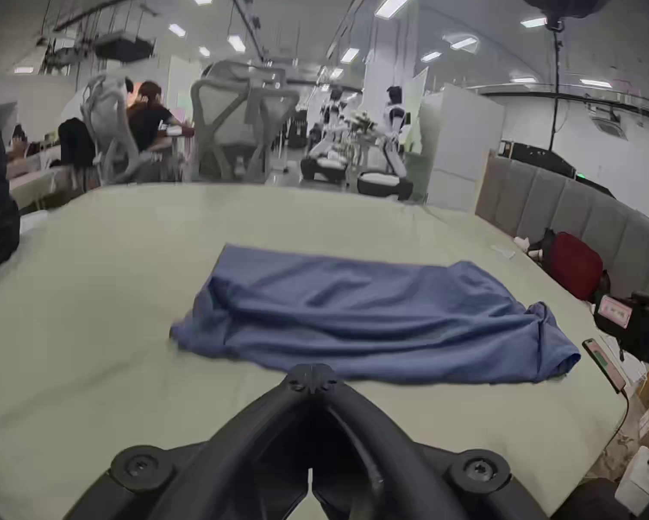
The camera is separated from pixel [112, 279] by 311 mm.
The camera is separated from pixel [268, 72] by 838 mm.
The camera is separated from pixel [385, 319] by 305 mm.
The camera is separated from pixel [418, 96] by 3048 mm.
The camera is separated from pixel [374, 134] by 2770 mm.
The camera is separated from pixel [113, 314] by 249 mm.
